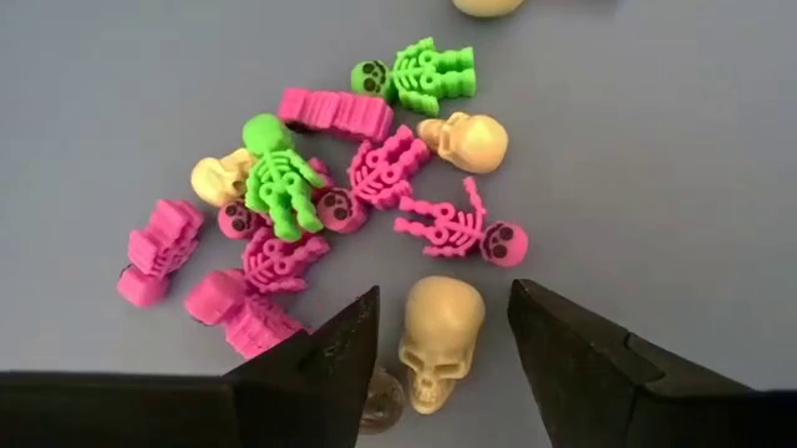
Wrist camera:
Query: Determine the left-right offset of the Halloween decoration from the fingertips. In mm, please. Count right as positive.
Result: -21
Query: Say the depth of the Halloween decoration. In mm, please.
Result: 107
